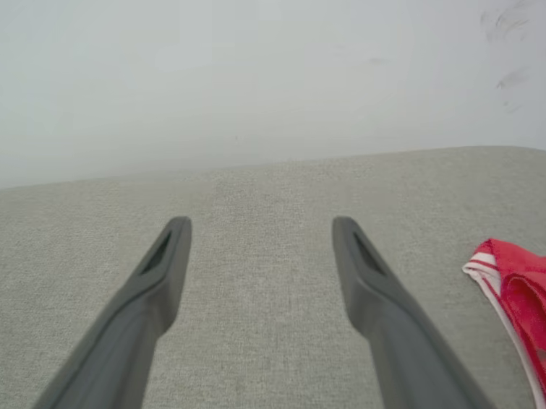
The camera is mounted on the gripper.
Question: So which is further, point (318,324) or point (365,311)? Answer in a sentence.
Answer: Between point (318,324) and point (365,311), the object deeper in the scene is point (318,324).

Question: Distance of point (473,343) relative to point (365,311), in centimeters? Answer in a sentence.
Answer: The actual distance between point (365,311) and point (473,343) is close to 17.5cm.

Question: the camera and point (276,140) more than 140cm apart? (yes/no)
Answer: No

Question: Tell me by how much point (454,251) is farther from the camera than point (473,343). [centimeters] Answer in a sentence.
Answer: Depth-wise, point (454,251) exceeds point (473,343) by 6.4cm.

